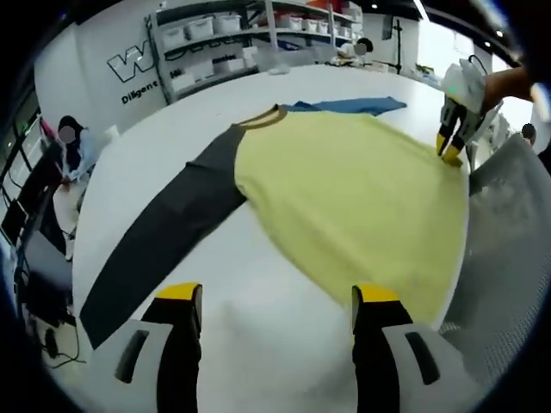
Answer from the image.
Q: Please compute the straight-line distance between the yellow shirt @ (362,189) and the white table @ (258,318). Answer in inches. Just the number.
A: 7.0
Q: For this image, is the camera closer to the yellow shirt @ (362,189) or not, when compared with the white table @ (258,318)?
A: no
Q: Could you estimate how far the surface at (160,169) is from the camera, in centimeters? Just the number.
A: 29.0
